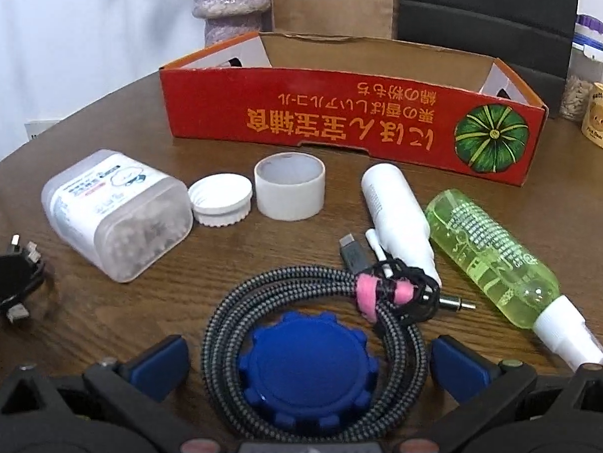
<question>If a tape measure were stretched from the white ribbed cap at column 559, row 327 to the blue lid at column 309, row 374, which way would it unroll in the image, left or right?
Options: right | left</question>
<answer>left</answer>
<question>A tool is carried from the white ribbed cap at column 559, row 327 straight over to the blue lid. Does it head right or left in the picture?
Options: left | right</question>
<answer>left</answer>
